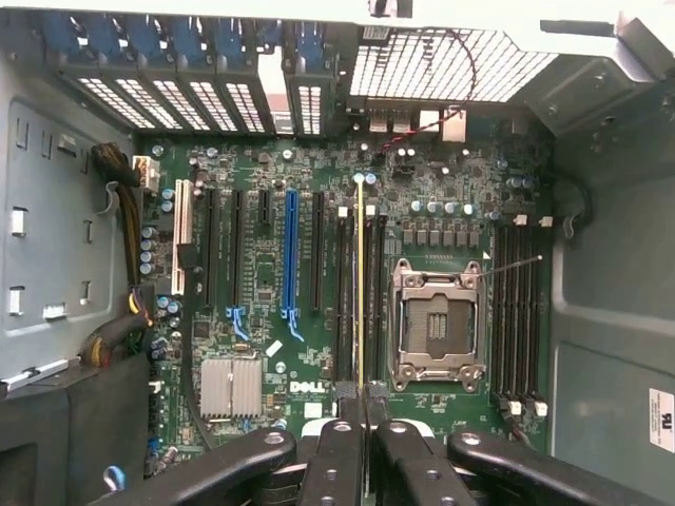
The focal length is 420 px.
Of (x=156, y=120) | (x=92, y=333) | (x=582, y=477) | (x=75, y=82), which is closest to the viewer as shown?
(x=582, y=477)

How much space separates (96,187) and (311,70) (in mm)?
161

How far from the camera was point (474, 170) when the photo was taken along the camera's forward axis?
1.083 feet

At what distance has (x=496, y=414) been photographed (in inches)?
12.91

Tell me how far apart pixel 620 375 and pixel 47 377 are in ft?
1.083

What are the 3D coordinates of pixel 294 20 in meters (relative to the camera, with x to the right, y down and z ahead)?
(-0.018, -0.103, 0.178)

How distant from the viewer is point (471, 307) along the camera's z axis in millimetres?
326

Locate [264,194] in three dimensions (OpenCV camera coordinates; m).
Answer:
(-0.055, -0.048, 0.315)

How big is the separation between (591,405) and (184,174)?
0.339 metres

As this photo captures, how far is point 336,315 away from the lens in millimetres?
318

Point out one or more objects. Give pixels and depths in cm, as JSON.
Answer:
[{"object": "silver heatsink", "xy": [233, 384], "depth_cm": 30.9}, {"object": "motherboard", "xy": [316, 357], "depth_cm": 32.3}]

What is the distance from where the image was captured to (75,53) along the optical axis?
21.0 cm

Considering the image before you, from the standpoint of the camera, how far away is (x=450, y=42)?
214 mm

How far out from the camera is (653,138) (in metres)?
0.234

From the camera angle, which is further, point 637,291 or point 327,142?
point 327,142

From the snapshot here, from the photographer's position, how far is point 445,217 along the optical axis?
0.328m

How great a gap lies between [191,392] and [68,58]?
230 mm

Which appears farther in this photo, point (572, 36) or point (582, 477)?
point (572, 36)
